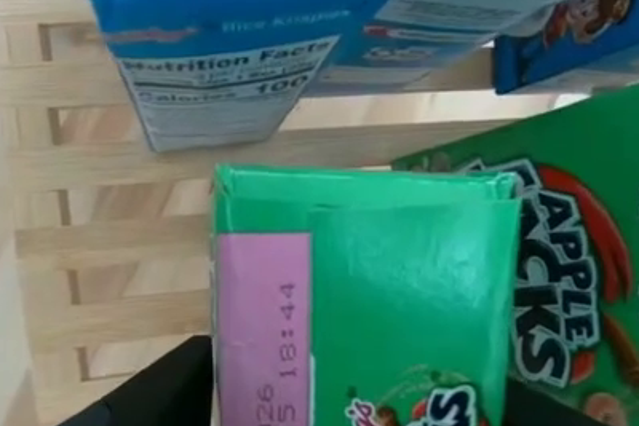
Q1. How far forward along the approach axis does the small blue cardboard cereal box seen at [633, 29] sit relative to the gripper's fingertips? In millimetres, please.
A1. about 56 millimetres

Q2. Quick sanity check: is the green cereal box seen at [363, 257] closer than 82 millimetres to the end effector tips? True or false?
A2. true

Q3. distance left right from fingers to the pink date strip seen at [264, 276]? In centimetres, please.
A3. 1 centimetre left

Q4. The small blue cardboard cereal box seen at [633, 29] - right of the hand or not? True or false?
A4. true

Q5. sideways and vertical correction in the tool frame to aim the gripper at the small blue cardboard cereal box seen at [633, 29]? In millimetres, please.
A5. right: 90 millimetres and up: 68 millimetres

